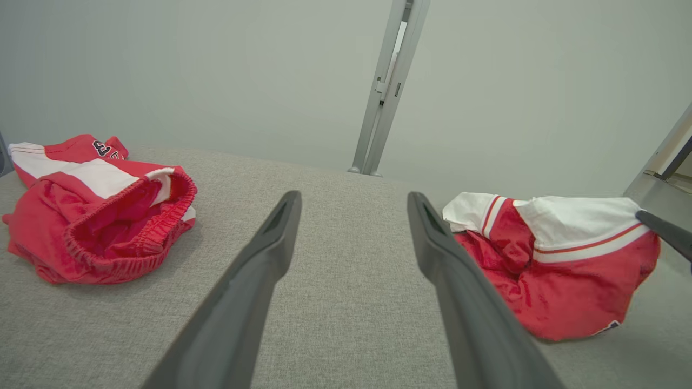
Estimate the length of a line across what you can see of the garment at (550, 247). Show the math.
Actual size ≈ 14.2 cm
Edge pixels: (547, 338), (552, 196)
Size in pixels = sqrt((552 - 547)^2 + (338 - 196)^2) = 142 px
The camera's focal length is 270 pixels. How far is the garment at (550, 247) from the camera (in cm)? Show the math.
Distance from the camera = focal length * actual size / size in pixels = 270 * 14.2 / 142 = 27.0 cm
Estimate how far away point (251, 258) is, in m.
0.074
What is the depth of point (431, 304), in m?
0.252
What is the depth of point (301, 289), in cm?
23.8
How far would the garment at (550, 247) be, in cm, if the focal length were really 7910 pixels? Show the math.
Distance from the camera = focal length * actual size / size in pixels = 7910 * 14.2 / 142 = 791.0 cm
